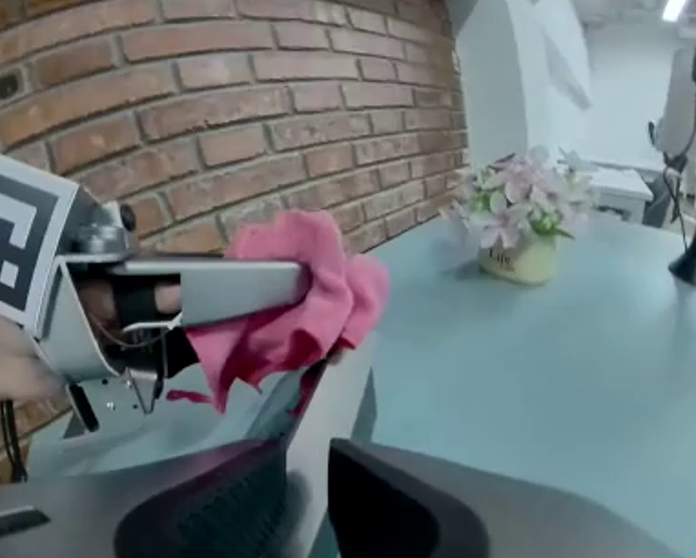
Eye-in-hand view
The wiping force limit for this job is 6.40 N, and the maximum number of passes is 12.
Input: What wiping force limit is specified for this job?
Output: 6.40 N
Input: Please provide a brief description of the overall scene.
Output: A mechanical gripper bearing a black-and-white marker holds a crumpled piece of fabric against the edge of a grey object above a pale blue-green tabletop. A potted arrangement of pale pink flowers stands farther back on the table. A brick wall runs along the left side, and a bright white room is visible in the background.
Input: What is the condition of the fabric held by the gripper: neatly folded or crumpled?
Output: Crumpled
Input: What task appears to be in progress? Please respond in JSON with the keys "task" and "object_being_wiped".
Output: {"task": "wiping with a cloth", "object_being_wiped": "grey object with a straight edge"}
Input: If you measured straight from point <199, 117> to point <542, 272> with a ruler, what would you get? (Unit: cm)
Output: 54.3 cm
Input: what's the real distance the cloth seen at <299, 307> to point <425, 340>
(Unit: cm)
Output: 22.0 cm
